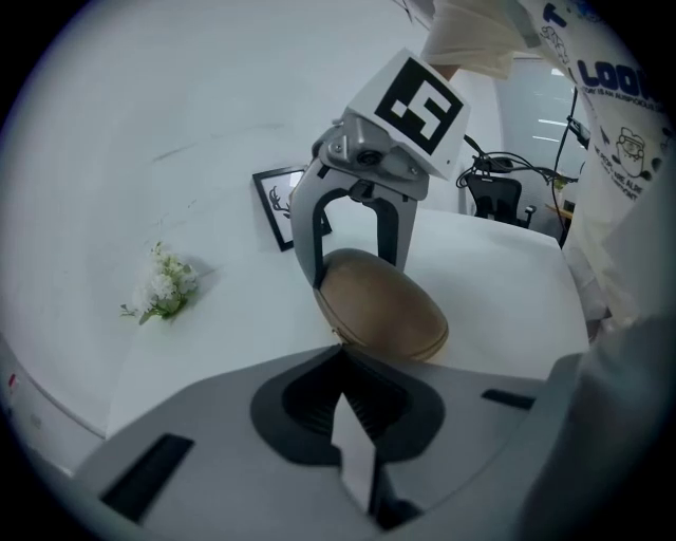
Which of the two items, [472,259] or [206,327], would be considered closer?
[206,327]

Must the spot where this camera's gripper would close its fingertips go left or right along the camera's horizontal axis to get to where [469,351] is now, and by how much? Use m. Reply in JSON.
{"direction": "right", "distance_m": 0.102}

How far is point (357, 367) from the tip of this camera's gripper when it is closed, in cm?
2.8

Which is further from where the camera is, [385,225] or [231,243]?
[231,243]

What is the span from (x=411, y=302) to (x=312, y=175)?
127mm

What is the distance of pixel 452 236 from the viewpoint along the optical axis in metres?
0.309

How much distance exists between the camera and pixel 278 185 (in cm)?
36.7

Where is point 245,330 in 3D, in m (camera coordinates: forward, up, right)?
(0.176, -0.075, -0.117)

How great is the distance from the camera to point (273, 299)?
222 mm

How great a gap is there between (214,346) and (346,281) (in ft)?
0.601

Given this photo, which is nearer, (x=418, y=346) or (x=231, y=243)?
(x=418, y=346)

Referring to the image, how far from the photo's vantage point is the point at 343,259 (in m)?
0.151

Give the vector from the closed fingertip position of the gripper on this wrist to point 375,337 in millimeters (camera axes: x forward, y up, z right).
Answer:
(1, 3, 19)

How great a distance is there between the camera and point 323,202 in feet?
0.403

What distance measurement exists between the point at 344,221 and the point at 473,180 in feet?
6.126

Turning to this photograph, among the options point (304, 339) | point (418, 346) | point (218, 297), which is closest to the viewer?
point (418, 346)

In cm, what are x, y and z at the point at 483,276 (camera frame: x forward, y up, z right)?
(17.7, -0.8, 20.0)

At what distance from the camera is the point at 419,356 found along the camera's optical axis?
10.5 centimetres

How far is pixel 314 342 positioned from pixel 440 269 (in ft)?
0.650

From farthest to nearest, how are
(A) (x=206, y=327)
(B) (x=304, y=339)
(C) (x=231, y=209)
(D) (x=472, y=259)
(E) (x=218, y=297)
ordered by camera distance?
1. (C) (x=231, y=209)
2. (E) (x=218, y=297)
3. (D) (x=472, y=259)
4. (A) (x=206, y=327)
5. (B) (x=304, y=339)

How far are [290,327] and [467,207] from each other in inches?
88.34

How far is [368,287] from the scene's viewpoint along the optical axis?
0.130 m

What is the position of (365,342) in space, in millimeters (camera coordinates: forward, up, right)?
(112, -54, 20)

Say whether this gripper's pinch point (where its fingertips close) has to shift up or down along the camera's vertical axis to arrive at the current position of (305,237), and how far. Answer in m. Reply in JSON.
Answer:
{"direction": "up", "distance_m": 0.081}

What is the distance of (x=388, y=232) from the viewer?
6.13 inches

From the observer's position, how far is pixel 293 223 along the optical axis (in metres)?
0.123

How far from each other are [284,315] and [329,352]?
112 millimetres
